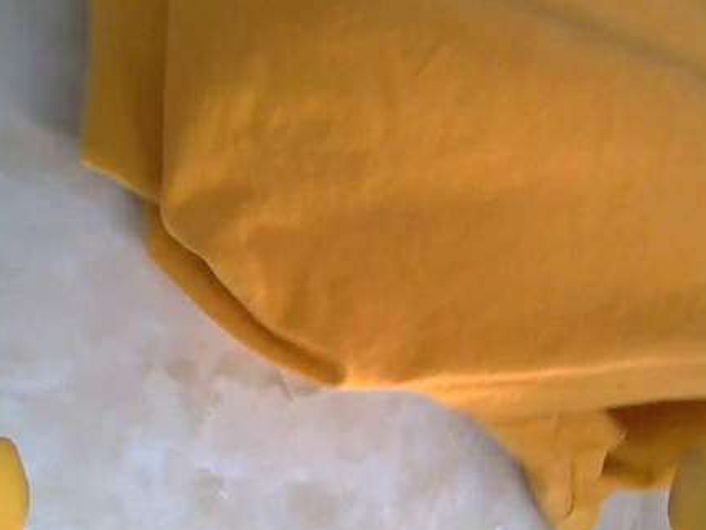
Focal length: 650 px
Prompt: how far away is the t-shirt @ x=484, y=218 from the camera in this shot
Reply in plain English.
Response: Depth: 17.2 cm.

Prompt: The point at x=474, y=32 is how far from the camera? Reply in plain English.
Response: Its depth is about 15.3 cm.

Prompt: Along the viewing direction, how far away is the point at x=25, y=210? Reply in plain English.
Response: Around 16.6 cm.

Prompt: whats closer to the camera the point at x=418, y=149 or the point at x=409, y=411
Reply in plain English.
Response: It looks like the point at x=418, y=149 is nearer.

